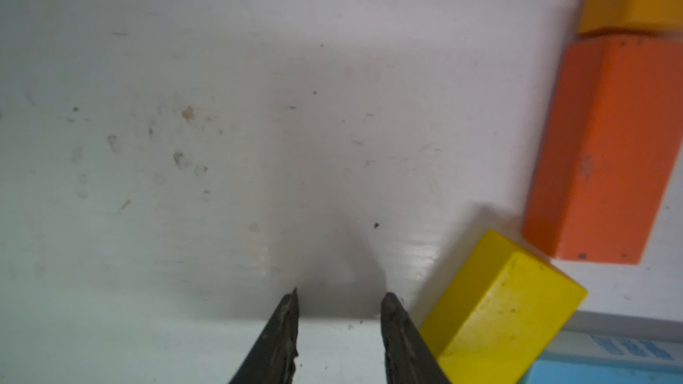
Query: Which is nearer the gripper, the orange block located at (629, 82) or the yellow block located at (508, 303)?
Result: The yellow block.
